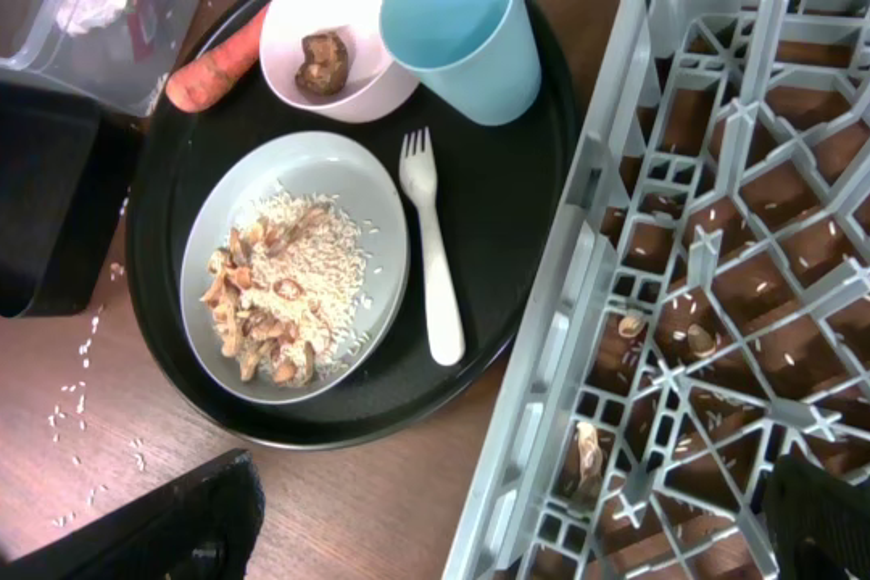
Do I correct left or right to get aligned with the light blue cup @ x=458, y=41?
left

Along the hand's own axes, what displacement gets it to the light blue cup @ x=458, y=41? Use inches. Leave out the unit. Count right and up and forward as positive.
[-1.2, 3.0, 11.0]

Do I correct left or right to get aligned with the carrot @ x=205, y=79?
left

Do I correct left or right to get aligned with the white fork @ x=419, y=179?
left

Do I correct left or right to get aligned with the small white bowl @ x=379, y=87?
left

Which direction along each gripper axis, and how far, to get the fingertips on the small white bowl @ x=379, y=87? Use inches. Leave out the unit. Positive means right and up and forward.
[-3.2, 2.0, 10.8]

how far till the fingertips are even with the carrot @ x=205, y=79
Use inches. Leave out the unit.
14.3

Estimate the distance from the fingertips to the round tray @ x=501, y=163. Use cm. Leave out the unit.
26.5

